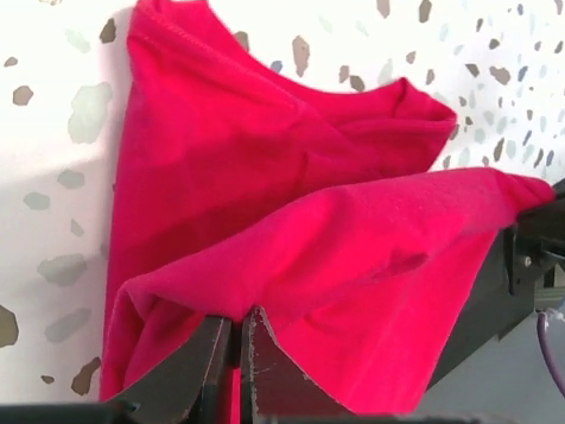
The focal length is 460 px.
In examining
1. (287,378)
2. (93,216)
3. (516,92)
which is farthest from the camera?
(516,92)

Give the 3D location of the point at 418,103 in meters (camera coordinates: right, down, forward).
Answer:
(0.087, -0.069, 0.304)

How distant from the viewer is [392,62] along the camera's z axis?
0.976 feet

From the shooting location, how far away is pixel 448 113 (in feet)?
1.041

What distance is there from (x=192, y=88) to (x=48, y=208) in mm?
83

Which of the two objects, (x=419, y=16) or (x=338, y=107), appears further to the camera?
(x=419, y=16)

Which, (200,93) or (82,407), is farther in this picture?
(200,93)

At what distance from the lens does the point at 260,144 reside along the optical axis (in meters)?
0.240

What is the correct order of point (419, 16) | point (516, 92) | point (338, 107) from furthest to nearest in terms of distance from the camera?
point (516, 92) > point (419, 16) > point (338, 107)

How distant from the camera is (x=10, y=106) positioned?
174 millimetres

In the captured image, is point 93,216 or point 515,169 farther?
point 515,169

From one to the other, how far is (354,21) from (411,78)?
62 millimetres

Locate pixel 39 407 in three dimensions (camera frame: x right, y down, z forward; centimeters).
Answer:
(-1.8, 1.4, 3.3)

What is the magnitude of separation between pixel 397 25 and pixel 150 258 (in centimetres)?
20.8

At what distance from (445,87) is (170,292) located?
0.272 m

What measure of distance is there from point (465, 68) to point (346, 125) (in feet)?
0.432

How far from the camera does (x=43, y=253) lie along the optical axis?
0.624 feet

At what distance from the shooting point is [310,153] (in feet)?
0.842

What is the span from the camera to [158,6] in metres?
0.197

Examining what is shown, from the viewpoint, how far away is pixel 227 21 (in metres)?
0.224

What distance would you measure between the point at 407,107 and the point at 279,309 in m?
0.197

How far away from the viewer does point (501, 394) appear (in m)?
0.482

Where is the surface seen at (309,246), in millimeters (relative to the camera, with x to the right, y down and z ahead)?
(9, 12, 165)
